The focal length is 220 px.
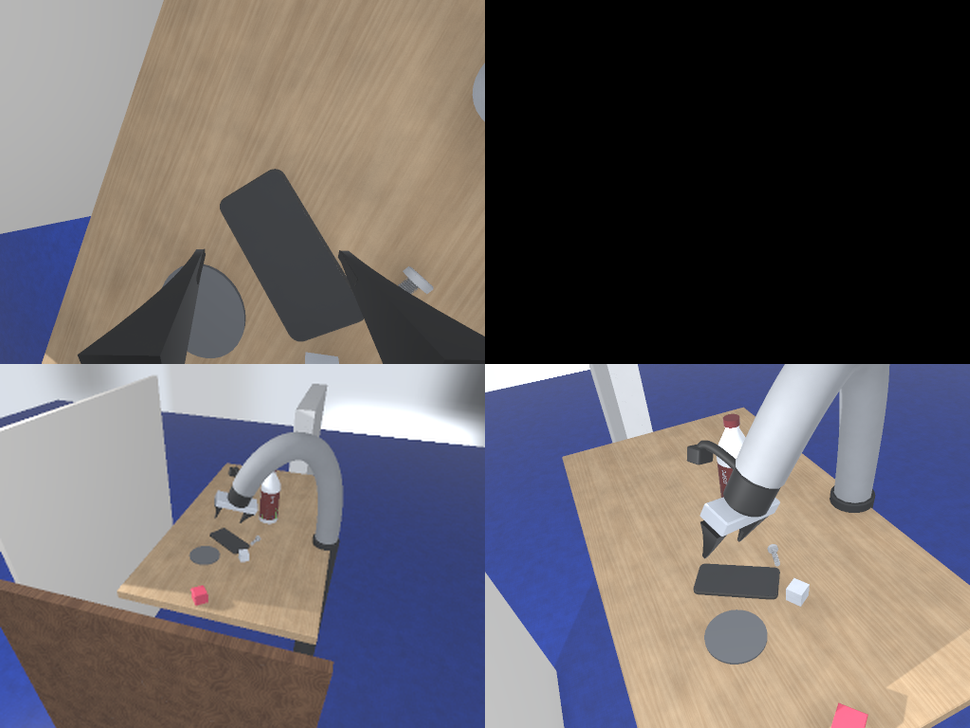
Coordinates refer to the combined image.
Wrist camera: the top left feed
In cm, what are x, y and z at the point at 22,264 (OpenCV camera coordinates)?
(-165.4, 61.5, 167.0)

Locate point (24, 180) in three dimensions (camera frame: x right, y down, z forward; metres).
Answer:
(-0.488, -0.003, 0.497)

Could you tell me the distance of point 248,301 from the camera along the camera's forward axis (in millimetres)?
215

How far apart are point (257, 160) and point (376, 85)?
11.3 centimetres

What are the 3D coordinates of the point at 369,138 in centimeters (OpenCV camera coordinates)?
(10.3, -3.5, 17.9)

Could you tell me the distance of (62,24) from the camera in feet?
1.428

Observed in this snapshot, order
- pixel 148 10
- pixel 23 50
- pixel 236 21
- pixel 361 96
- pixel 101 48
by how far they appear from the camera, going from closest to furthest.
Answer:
pixel 361 96
pixel 236 21
pixel 23 50
pixel 101 48
pixel 148 10

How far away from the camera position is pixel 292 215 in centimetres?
19.2

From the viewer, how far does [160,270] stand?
0.802 feet

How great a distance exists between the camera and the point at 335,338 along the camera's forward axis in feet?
0.633

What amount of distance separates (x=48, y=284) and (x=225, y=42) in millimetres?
2130

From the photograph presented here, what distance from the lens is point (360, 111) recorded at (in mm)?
180

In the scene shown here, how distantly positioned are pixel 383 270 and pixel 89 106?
2.198ft

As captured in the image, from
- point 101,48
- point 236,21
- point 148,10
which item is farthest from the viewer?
point 148,10

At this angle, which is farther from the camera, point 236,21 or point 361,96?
point 236,21

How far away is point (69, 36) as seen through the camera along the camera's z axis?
1.487ft

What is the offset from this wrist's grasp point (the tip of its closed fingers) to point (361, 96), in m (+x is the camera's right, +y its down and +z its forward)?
(0.078, -0.113, 0.043)

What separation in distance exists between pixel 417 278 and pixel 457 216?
5.5 cm

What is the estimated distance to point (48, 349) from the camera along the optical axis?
0.305 meters

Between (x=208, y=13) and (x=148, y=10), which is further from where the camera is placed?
(x=148, y=10)

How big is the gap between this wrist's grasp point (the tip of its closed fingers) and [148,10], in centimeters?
70.5

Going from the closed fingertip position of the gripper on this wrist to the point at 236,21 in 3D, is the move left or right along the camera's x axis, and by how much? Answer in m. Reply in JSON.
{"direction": "left", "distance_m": 0.024}

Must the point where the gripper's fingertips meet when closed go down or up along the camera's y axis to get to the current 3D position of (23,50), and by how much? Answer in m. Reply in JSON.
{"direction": "up", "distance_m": 0.281}

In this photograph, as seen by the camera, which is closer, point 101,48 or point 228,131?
point 228,131

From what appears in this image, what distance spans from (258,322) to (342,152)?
6.94 inches

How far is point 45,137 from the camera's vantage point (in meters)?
0.495

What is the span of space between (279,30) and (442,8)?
11.7 centimetres
